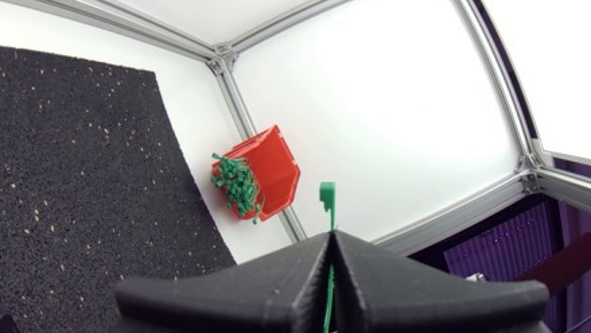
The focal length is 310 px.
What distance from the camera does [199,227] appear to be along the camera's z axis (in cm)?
48.0

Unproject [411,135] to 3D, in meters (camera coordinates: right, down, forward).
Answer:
(0.327, -0.087, 0.819)

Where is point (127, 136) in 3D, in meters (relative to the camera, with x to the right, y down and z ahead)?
(-0.244, -0.040, 0.392)

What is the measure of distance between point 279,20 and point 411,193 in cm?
63.3

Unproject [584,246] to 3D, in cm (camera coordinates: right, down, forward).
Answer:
(246.7, 73.6, 168.3)

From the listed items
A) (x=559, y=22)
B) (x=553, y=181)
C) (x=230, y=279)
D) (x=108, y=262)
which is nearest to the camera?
(x=230, y=279)

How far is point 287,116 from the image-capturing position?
87.9 cm

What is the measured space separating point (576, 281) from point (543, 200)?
1145 millimetres

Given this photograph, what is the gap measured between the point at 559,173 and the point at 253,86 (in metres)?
0.912

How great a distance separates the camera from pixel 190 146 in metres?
0.581

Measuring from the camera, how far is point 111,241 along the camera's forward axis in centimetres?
29.6

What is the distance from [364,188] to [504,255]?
2.461 m

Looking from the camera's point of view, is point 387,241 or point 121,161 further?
point 387,241

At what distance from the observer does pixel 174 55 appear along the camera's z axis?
25.48 inches

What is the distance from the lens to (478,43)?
73.3 centimetres

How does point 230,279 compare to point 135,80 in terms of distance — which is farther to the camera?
point 135,80

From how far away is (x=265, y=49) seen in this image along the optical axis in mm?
859

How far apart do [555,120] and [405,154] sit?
1.445ft

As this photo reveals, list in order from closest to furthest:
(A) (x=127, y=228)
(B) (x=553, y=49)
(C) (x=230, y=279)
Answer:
1. (C) (x=230, y=279)
2. (A) (x=127, y=228)
3. (B) (x=553, y=49)

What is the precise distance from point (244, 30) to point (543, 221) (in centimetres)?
304.9

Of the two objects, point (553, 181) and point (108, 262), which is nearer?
point (108, 262)

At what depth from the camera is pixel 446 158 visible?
2.651ft

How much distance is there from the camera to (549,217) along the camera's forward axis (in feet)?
7.166
